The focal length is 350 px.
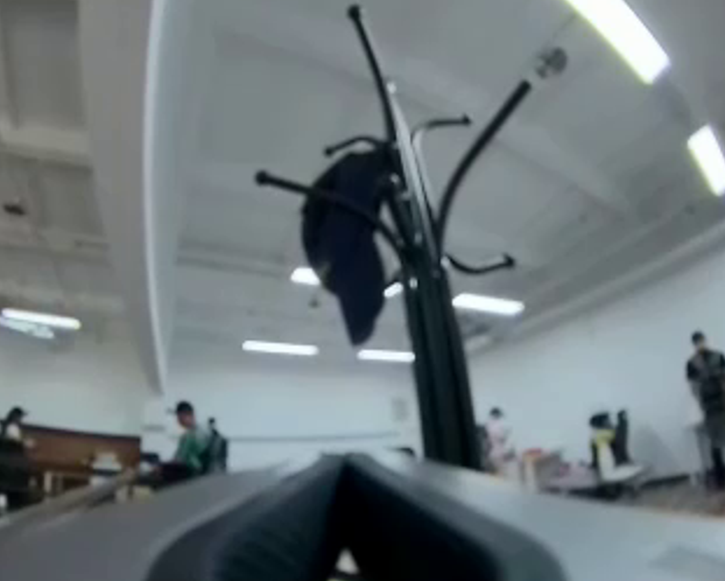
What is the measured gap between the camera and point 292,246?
4.159 metres

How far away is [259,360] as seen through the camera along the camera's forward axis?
5.955 m

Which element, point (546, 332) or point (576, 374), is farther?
point (546, 332)

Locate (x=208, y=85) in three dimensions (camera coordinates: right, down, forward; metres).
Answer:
(-1.160, -1.574, 2.291)

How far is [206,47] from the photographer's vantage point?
6.460ft

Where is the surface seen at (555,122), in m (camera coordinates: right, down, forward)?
(1.858, -1.578, 2.934)

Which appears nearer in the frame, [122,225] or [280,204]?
[122,225]

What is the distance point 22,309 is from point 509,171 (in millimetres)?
6496

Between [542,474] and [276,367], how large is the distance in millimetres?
4558

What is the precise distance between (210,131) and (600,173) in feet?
13.756

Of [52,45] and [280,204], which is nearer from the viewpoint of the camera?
[52,45]

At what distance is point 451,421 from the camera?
1.047ft

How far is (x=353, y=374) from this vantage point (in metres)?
6.714

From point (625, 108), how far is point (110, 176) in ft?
13.550

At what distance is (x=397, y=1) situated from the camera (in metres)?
1.936

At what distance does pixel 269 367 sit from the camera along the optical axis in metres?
5.994

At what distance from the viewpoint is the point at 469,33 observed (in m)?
2.167

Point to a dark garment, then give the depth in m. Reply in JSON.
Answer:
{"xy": [348, 241], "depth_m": 0.436}
